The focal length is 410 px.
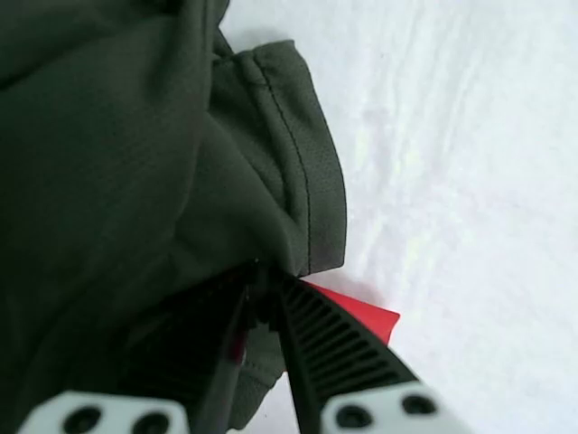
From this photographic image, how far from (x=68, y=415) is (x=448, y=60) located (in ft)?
0.461

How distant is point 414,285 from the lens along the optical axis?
6.59 inches

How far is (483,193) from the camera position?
152 mm

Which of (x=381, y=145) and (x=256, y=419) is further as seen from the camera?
(x=256, y=419)

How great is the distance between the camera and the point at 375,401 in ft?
0.248

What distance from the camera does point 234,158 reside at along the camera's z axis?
12.9 centimetres

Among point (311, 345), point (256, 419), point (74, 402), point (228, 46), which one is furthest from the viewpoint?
point (256, 419)

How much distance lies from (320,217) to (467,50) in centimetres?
7.3

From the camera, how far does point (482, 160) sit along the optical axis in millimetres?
148

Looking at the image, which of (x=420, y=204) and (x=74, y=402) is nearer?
(x=74, y=402)

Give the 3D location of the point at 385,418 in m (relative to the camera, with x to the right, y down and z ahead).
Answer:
(0.017, 0.035, 0.072)

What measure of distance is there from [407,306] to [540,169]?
7.2 centimetres

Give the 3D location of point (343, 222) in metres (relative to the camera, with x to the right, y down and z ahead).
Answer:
(0.020, 0.002, 0.146)

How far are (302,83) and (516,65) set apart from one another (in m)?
0.072

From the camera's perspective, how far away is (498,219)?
0.157m

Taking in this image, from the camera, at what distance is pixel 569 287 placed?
16.8 cm

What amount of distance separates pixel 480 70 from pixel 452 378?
13.2 cm

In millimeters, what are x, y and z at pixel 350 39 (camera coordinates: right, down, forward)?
(20, -58, 132)

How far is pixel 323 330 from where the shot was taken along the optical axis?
10.0 centimetres

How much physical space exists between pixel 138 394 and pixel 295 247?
0.074 m

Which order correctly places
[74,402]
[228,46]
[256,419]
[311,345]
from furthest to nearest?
[256,419]
[228,46]
[311,345]
[74,402]

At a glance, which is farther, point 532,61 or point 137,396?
point 532,61

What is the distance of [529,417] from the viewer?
0.643 ft
